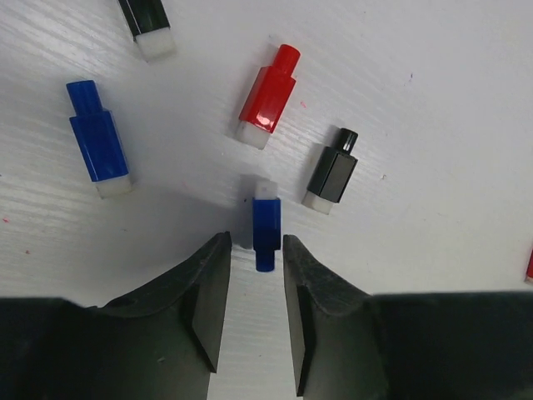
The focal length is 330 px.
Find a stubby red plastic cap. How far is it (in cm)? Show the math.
Pixel: (269, 95)
Edges: (255, 125), (291, 46)
Apparent span = √((291 − 255)² + (125 − 46)²) = 87 px
Real span ≈ 3.3 cm
Distance from the camera = focal length × real span ÷ apparent span = 330 × 3.3 ÷ 87 = 12.5 cm
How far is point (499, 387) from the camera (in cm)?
2.8
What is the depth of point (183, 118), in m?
0.13
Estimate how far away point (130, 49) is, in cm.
11.5
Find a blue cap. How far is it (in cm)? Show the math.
Pixel: (93, 125)
Edges: (78, 82), (110, 177)
Apparent span = √((110 − 78)² + (177 − 82)²) = 100 px
Real span ≈ 3.3 cm
Distance from the camera = focal length × real span ÷ apparent span = 330 × 3.3 ÷ 100 = 10.9 cm
